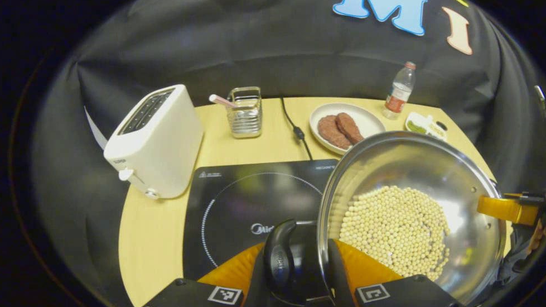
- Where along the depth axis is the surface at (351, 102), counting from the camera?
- It's roughly 55.2cm from the lens.
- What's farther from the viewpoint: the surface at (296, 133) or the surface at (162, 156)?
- My answer is the surface at (296, 133).
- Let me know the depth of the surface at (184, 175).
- About 33.3cm from the camera.
